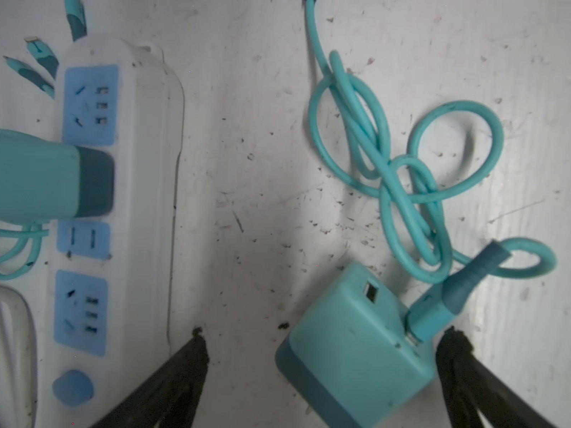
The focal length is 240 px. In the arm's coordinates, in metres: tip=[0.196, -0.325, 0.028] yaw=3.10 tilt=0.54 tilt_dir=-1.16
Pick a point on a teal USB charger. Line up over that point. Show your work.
Teal USB charger: at (352, 352)
Spot straight below the gripper: (317, 347)
Offset right in the image ≈ 0.015 m
Offset up in the image ≈ 0.006 m, ignoring height (the point only appears below the landing spot because of the viewpoint)
Image right, in the arm's axes = (cos(yaw), sin(yaw)) = (cos(3.10), sin(3.10)) = (-0.999, 0.042)
Image up, in the arm's axes = (-sin(yaw), cos(yaw)) = (-0.042, -0.999)
Move = offset right · image right + offset up · image up = 0.015 · (-0.999, 0.042) + 0.006 · (-0.042, -0.999) = (-0.015, -0.005) m
Target = tip + move = (0.196, -0.325) + (-0.015, -0.005) = (0.181, -0.330) m
Length of the move = √((-0.015)² + (-0.005)²) = 0.016 m
Lined up already (within 0.02 m)? 0.016 < 0.02, so yes
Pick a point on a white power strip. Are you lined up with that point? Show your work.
White power strip: at (145, 186)
Spot straight below the gripper: (317, 347)
Offset right in the image ≈ -0.083 m
Offset up in the image ≈ 0.062 m
Image right, in the arm's axes = (cos(yaw), sin(yaw)) = (cos(3.10), sin(3.10)) = (-0.999, 0.042)
Image up, in the arm's axes = (-sin(yaw), cos(yaw)) = (-0.042, -0.999)
Move = offset right · image right + offset up · image up = -0.083 · (-0.999, 0.042) + 0.062 · (-0.042, -0.999) = (0.080, -0.065) m
Target = tip + move = (0.196, -0.325) + (0.080, -0.065) = (0.276, -0.390) m
Length of the move = √(0.080² + (-0.065)²) = 0.103 m
Lined up (within 0.02 m)? 0.103 ≥ 0.02, so no
